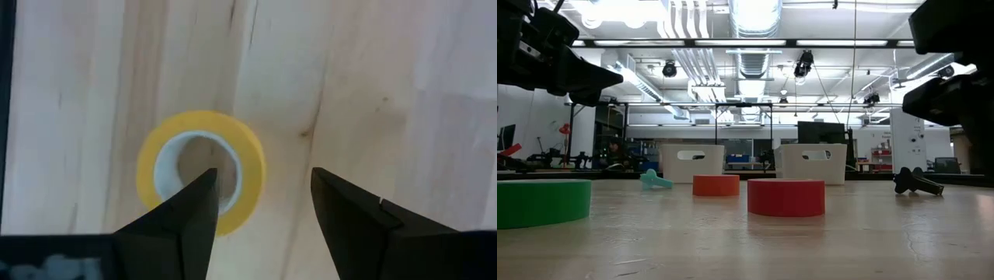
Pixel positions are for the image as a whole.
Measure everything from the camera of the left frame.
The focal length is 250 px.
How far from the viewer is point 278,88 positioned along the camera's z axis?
0.135 m

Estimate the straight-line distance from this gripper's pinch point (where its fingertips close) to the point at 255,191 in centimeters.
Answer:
1.3

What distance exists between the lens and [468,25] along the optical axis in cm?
12.1

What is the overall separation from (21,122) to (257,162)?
6.08 inches

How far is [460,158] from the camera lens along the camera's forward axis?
125 mm

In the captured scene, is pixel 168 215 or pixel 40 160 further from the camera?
pixel 40 160

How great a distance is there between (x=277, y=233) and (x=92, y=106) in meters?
0.131

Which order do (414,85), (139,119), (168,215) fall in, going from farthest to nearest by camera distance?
(139,119) > (414,85) > (168,215)

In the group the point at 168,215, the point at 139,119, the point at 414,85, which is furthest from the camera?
the point at 139,119

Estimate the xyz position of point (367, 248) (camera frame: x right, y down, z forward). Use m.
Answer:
(0.032, 0.029, 0.067)

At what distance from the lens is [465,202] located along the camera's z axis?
0.125 m

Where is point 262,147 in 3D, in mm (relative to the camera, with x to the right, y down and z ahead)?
(8, 4, 138)

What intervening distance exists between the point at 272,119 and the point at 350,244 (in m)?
0.076

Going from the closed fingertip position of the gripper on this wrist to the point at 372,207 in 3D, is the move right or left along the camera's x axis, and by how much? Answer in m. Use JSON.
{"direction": "right", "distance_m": 0.024}

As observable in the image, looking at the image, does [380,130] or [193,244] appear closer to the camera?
[193,244]

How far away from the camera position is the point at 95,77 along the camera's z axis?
0.491 feet

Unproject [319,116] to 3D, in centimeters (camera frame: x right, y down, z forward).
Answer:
(3.8, -1.2, 13.3)

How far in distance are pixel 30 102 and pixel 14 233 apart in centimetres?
8.5

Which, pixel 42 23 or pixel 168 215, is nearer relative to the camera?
pixel 168 215

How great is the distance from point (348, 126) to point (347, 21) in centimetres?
5.3

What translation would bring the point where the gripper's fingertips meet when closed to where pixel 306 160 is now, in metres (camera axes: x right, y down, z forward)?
(0.021, -0.007, 0.026)

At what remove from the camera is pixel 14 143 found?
0.160 m

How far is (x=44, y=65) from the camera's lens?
154mm

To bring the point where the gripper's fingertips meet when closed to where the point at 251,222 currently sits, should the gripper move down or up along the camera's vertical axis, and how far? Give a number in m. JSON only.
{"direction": "down", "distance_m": 0.028}

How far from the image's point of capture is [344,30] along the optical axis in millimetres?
129

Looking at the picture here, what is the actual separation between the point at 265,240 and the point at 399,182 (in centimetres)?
7.7

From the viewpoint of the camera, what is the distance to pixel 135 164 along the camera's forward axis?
0.489ft
